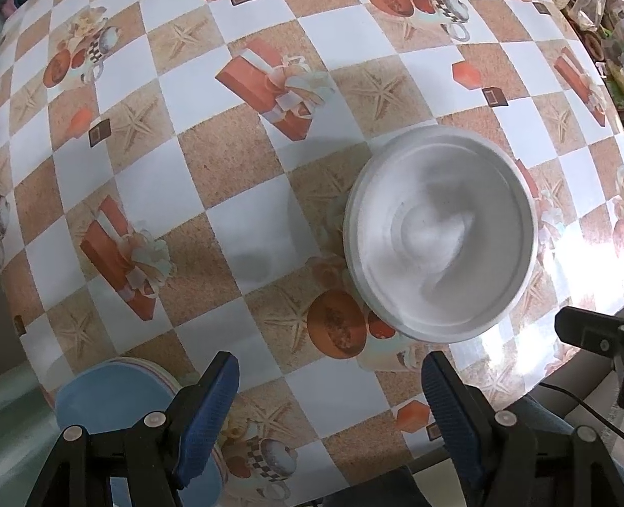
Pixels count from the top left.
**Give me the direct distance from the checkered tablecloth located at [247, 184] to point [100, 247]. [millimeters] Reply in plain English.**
Approximately 142 mm.

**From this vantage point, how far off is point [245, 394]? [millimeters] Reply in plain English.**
I'd say 230 mm.

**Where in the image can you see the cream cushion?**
I don't see a cream cushion.

